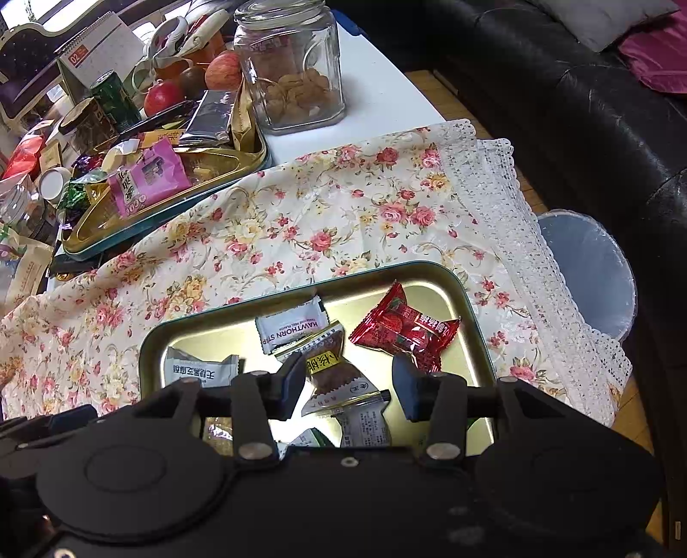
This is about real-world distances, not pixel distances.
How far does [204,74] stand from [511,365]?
62.3cm

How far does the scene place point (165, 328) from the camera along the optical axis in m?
0.265

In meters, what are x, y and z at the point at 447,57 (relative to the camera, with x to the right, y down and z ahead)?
(0.271, -0.637, 0.716)

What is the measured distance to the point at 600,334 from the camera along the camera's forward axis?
12.14 inches

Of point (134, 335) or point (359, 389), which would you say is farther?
point (134, 335)

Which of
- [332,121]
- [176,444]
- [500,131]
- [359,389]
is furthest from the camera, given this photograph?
[500,131]

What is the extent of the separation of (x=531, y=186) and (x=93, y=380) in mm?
911

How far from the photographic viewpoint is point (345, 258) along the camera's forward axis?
1.033 feet

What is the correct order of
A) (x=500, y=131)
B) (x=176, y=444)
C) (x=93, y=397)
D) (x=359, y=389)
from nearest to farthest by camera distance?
1. (x=176, y=444)
2. (x=359, y=389)
3. (x=93, y=397)
4. (x=500, y=131)

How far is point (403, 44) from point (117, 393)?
42.16 inches

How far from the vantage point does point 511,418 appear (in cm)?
6.4

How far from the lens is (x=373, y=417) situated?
233 mm

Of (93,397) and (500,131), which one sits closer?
(93,397)

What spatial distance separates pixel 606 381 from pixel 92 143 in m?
0.773

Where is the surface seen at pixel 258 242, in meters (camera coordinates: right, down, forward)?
(-0.098, -0.041, 0.327)

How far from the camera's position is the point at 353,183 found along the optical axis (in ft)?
1.146

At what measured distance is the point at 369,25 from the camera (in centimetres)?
69.2

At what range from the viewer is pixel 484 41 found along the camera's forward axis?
0.539 m

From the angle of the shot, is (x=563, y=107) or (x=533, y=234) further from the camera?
(x=563, y=107)

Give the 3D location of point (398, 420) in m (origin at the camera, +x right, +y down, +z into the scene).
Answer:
(0.039, 0.115, 0.248)

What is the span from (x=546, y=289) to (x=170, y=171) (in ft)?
1.409

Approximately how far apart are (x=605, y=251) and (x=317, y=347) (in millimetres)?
426

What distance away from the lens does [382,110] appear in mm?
412
